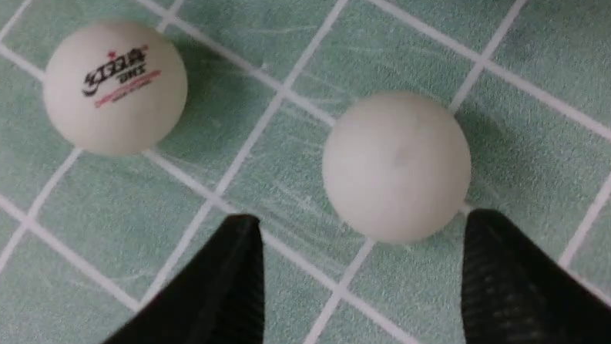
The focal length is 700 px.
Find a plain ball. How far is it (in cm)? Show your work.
Pixel: (395, 153)
Endpoints: (396, 92), (396, 243)
Apparent size = 243 - 92 = 151 px
Real size ≈ 3.9 cm
Distance = focal length * real size / apparent size = 700 * 3.9 / 151 = 18.1 cm
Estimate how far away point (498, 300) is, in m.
0.09
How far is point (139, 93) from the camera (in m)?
0.19
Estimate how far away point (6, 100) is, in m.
0.24
